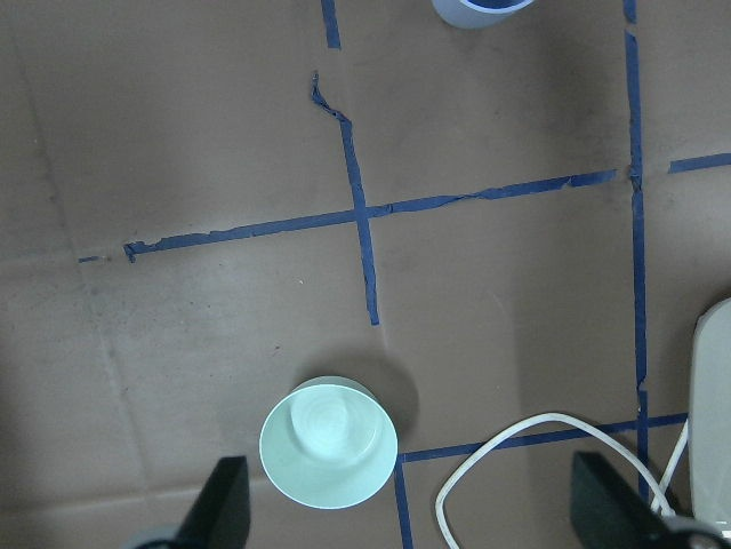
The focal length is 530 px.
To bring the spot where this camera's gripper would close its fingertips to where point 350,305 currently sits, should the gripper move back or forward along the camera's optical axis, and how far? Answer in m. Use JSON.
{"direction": "forward", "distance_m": 0.311}

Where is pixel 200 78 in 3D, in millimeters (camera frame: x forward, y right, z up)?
(424, -138, 155)

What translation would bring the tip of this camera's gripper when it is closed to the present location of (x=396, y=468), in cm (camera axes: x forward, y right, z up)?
(35.0, 1.3, -13.0)

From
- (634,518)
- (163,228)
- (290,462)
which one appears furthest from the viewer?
(290,462)

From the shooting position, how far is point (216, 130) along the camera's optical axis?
434 millimetres

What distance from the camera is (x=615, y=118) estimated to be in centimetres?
43.6

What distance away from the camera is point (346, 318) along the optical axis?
18.65 inches

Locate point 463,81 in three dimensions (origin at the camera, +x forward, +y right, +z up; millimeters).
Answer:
(428, 73, 153)

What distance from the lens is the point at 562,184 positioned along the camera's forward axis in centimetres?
44.8

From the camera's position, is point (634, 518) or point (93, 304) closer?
point (634, 518)

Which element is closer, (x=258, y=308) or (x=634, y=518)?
(x=634, y=518)

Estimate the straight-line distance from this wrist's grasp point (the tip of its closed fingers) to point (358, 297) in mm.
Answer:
313

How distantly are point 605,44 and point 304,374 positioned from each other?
1.243 feet

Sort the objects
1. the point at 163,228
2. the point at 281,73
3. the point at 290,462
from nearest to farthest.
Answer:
1. the point at 281,73
2. the point at 163,228
3. the point at 290,462

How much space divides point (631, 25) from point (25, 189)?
515 mm

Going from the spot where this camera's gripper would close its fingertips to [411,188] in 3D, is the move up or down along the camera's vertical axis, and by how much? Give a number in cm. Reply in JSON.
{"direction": "up", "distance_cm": 13.0}

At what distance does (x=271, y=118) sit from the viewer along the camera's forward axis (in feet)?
1.42

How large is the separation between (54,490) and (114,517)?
0.06 metres

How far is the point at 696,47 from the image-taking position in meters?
0.42

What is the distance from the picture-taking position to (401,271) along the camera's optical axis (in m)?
0.46

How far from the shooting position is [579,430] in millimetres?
502

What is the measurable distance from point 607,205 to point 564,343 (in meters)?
0.13

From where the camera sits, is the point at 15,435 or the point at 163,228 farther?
the point at 15,435

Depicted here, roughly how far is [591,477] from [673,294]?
403mm

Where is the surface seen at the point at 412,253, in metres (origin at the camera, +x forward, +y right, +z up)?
(0.460, 0.035, 0.015)

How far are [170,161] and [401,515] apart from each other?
1.296 feet

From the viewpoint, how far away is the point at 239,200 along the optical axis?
0.45m
